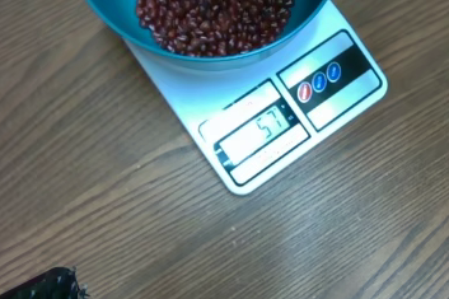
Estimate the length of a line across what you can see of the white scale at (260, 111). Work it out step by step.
Physical size ≈ 15.0 cm
Edge pixels: (182, 122), (339, 13)
Size in the image = sqrt((339 - 182)^2 + (122 - 13)^2) = 191 px
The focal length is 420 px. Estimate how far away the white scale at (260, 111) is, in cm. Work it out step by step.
Depth = focal length * physical size / size in the image = 420 * 15.0 / 191 = 33.0 cm
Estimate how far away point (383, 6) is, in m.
0.359
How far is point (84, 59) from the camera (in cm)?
33.2
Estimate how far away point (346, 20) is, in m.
0.354
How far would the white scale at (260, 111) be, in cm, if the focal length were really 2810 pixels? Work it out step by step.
Depth = focal length * physical size / size in the image = 2810 * 15.0 / 191 = 220.7 cm
